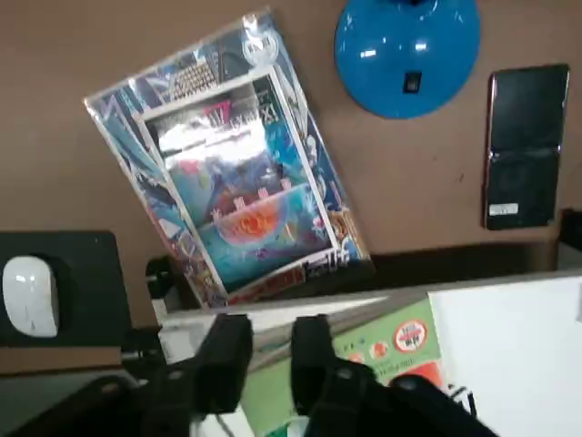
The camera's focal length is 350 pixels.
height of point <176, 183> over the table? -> Its height is 4.6 cm.
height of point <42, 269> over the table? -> Its height is 1.6 cm.
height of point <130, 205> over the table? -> It's 0.0 cm up.
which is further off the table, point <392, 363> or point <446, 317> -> It's point <392, 363>.
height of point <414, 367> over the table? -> It's 13.7 cm up.
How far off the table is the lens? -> It's 38.5 cm up.
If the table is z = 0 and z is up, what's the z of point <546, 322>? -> Its height is 11.4 cm.
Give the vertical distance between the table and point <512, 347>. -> Its height is 11.4 cm.
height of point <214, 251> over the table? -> Its height is 4.0 cm.
